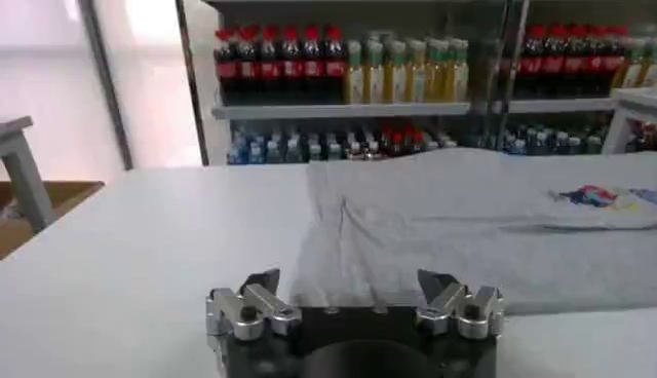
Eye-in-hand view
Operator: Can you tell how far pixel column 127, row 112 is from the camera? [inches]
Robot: Looks like 68.9 in.
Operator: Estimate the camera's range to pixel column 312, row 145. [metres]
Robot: I'd estimate 1.246 m.
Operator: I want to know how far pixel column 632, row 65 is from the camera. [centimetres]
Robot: The camera is 117.9 cm from pixel column 632, row 65.
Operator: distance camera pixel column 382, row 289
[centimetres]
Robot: About 23.5 cm.
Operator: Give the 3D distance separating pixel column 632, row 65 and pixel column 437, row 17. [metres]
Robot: 0.707 m
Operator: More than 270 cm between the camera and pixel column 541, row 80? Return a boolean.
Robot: False
